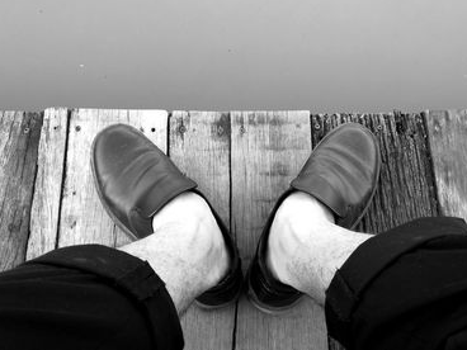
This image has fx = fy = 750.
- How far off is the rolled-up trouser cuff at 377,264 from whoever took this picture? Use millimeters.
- Approx. 769 mm.
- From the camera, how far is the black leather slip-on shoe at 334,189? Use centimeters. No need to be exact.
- Approx. 101 cm.
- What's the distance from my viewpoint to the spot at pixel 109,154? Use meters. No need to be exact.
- Approx. 1.07 m.
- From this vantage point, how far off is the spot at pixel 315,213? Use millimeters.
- Approx. 971 mm.
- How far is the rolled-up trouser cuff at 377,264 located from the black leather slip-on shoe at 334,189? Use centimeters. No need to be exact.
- Approx. 25 cm.
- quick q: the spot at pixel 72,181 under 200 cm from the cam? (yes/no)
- Yes.
